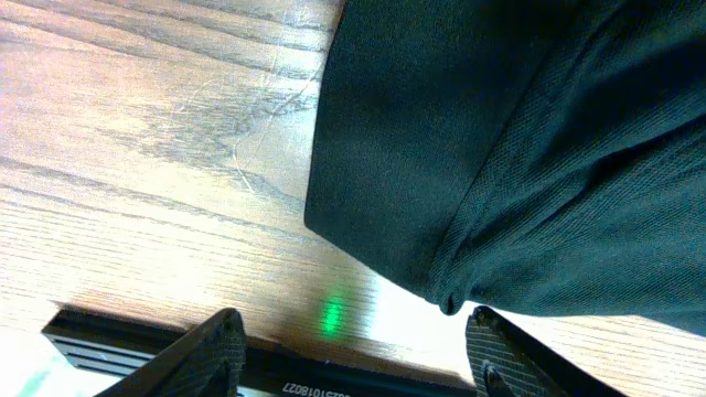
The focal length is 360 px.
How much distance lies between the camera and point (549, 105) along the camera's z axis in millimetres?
105

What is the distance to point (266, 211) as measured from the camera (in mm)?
168

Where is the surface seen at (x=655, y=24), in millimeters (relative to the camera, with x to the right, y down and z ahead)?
(77, -45, 91)

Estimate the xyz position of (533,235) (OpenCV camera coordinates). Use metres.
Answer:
(0.062, 0.013, 0.124)

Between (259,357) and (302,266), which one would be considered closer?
(302,266)

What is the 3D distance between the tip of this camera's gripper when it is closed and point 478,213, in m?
0.061

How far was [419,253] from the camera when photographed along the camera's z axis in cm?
14.3

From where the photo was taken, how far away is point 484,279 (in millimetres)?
145

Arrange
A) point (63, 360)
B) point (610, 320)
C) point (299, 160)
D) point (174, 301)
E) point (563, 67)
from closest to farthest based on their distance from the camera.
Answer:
point (563, 67) → point (299, 160) → point (610, 320) → point (174, 301) → point (63, 360)

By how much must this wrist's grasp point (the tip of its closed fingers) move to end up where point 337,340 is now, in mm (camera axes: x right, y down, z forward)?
(-11, 59, 138)

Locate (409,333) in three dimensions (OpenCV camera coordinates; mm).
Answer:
(33, 81, 215)

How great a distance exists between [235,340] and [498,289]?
10.6 centimetres

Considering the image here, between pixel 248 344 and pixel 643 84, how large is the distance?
0.260 m

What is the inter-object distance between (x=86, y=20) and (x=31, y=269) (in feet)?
0.677

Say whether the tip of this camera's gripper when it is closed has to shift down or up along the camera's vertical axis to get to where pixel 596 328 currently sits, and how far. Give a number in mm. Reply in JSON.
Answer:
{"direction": "down", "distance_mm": 33}

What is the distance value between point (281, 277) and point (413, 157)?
0.369ft

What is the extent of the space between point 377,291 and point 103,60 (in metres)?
0.160

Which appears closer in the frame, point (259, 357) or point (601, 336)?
point (601, 336)

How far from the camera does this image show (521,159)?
113 millimetres

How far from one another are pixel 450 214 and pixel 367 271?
6.9 cm

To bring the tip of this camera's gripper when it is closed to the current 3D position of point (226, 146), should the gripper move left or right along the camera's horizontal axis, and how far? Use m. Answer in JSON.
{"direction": "left", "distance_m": 0.052}

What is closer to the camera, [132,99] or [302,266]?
[132,99]

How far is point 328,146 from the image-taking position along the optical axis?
0.445 feet

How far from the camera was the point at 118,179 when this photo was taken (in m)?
0.171

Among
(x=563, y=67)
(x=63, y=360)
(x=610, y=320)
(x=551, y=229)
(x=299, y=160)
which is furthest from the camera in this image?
(x=63, y=360)

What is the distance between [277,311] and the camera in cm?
22.4

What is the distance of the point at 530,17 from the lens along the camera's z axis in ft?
0.327
